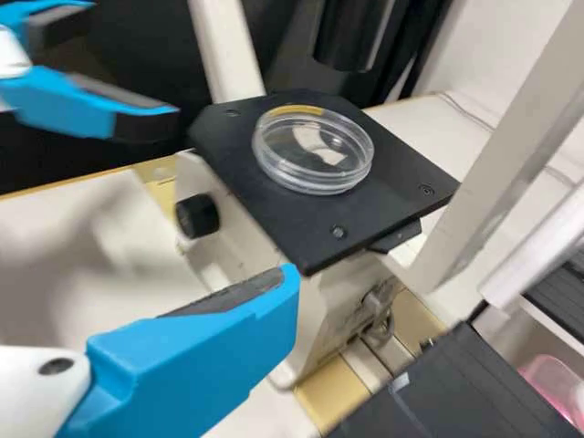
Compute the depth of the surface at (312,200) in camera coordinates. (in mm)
268 mm.

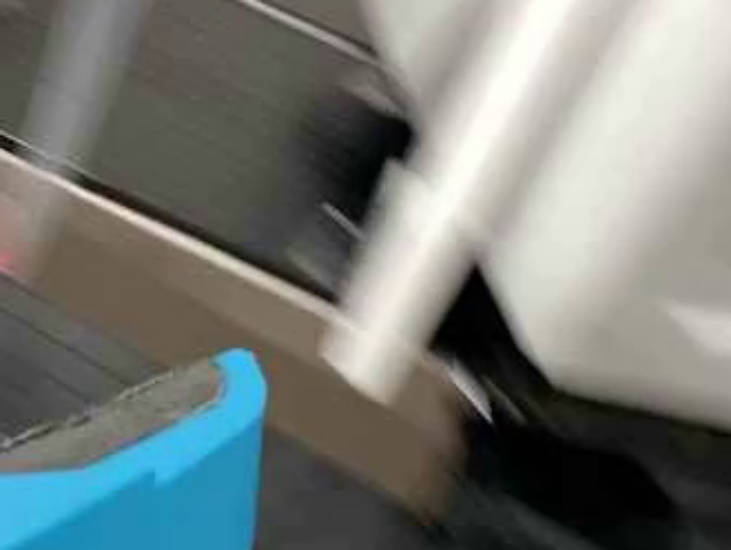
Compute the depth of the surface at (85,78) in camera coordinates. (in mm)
362 mm.

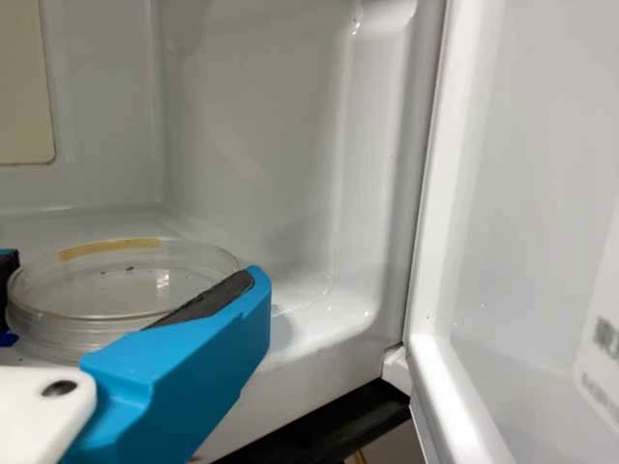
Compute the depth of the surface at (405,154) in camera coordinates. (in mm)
164 mm.

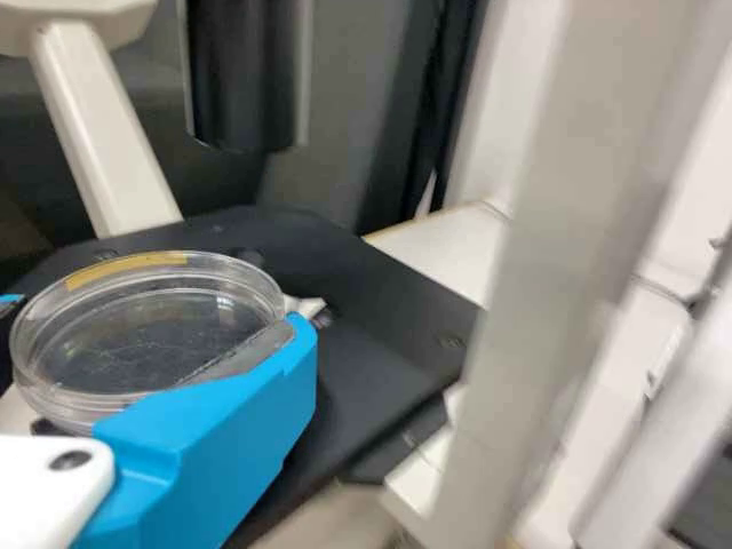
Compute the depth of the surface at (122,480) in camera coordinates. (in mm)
66 mm.

